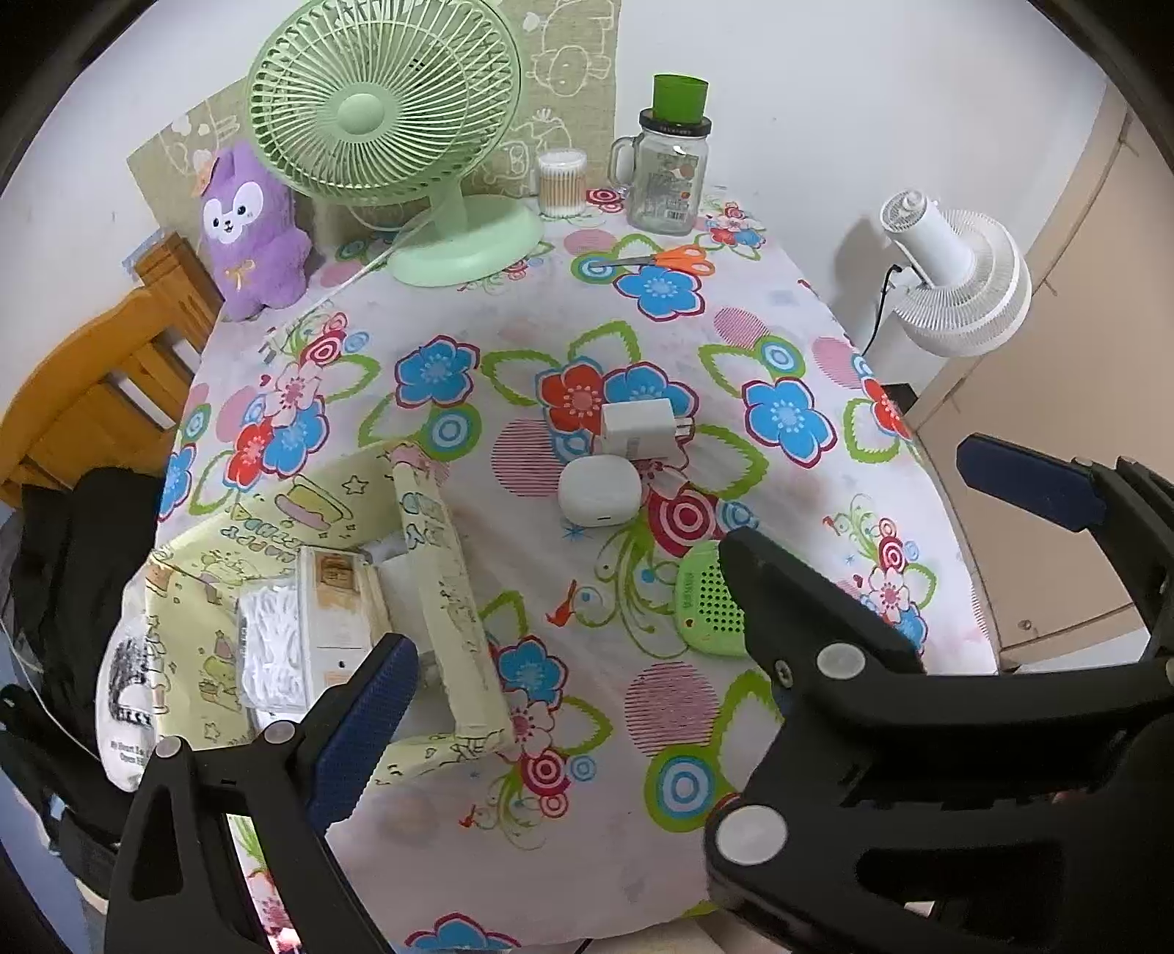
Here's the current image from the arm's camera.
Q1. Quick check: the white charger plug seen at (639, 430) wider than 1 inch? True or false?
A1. true

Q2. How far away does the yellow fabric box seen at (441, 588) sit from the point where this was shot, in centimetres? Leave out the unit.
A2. 18.4

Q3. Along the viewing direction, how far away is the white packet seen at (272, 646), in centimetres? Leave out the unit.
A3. 22.6

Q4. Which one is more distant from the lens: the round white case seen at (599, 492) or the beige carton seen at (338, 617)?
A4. round white case

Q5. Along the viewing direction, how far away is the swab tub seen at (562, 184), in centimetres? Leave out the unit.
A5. 40.2

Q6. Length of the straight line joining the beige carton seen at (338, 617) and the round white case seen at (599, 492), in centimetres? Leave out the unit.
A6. 17.7

